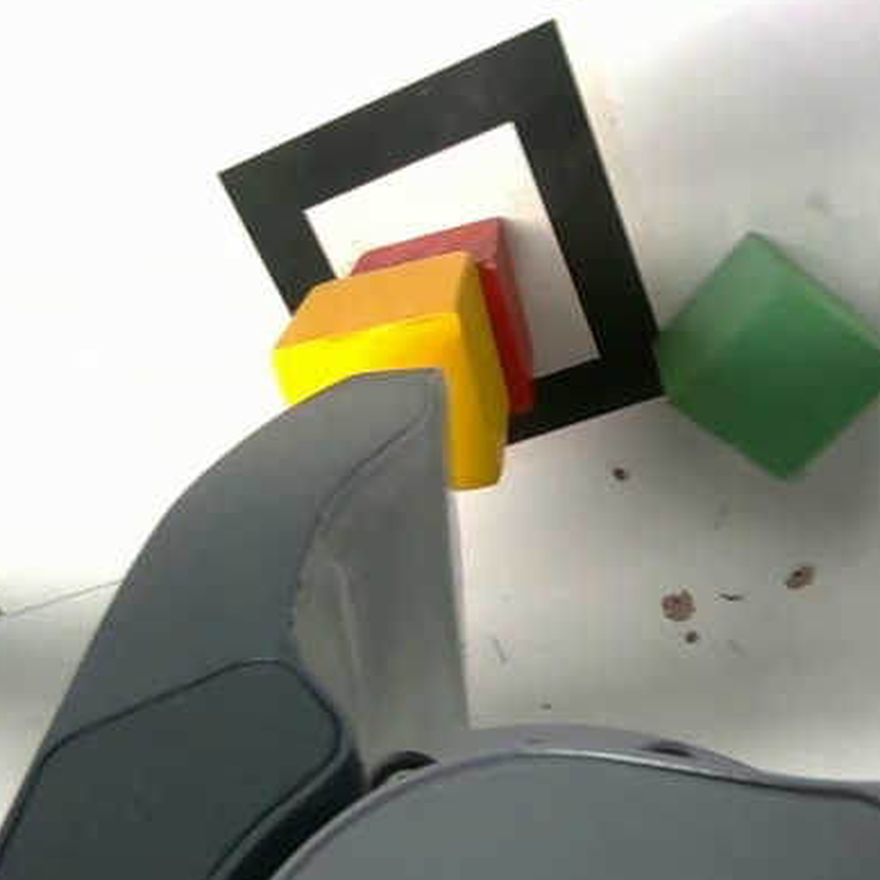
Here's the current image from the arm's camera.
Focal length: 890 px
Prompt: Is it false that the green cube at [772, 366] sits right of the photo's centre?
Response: no

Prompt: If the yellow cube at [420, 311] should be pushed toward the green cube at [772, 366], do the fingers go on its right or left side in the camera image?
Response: left

